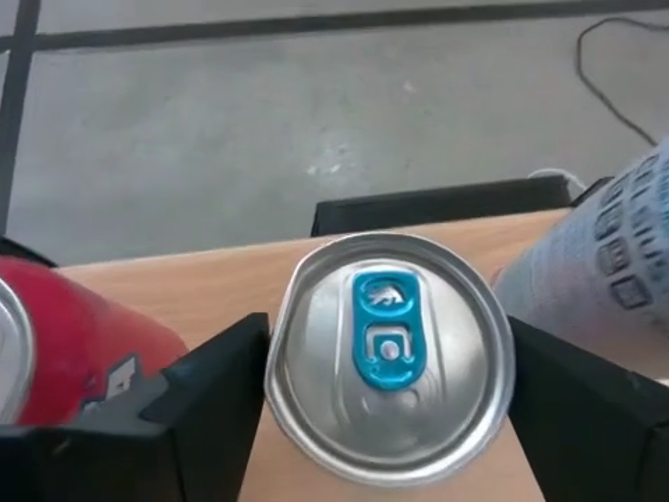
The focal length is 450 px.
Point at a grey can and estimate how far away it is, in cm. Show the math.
Pixel: (389, 375)
Edges: (273, 334), (511, 387)
Apparent size = √((511 − 273)² + (387 − 334)²) = 244 px
Physical size ≈ 4.9 cm
Depth = focal length × physical size / apparent size = 450 × 4.9 / 244 = 9.0 cm
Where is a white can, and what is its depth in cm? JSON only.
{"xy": [632, 283], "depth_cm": 10.1}
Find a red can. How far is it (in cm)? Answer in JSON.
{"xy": [18, 349], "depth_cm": 10.3}
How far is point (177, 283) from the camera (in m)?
0.234
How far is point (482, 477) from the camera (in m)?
0.205
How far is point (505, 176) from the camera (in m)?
1.393
